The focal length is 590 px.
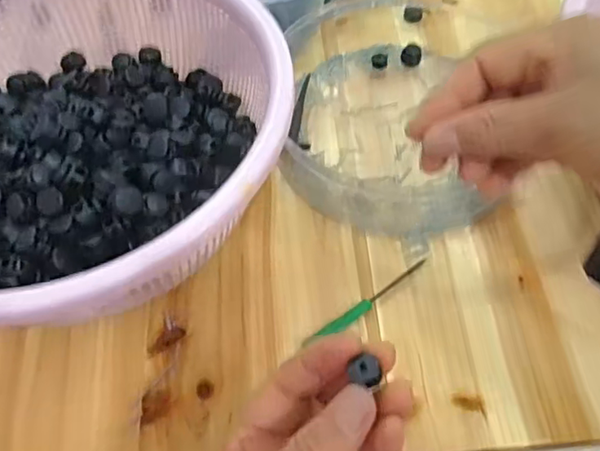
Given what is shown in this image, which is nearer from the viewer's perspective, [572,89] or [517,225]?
[572,89]

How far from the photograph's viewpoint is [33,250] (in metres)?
0.34

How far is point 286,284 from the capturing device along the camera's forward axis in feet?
1.28

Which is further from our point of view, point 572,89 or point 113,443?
point 113,443

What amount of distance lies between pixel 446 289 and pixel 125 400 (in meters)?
0.20

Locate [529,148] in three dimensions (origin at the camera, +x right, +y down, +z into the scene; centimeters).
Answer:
(9.3, -3.1, 23.5)

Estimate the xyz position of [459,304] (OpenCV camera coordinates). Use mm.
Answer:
(101, 50, 374)

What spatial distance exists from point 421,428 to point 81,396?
0.20 meters

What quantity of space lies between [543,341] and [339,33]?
0.31m

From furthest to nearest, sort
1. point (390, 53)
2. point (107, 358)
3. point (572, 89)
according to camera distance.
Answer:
point (390, 53) → point (107, 358) → point (572, 89)

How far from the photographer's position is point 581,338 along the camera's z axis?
14.06 inches

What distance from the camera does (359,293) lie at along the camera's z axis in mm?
382

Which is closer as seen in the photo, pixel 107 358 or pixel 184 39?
pixel 107 358

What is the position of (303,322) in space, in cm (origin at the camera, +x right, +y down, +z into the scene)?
(0.3, 6.0, 37.5)

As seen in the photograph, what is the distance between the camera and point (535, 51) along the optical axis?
0.764 feet

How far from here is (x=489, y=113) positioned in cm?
24.2

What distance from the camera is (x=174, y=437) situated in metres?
0.34

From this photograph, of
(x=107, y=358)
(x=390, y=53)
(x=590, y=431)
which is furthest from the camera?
(x=390, y=53)

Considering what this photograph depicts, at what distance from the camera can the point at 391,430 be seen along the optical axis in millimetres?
236

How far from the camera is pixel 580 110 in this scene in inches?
8.62

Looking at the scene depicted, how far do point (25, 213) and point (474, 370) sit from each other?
0.901ft

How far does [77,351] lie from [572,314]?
30.6 cm
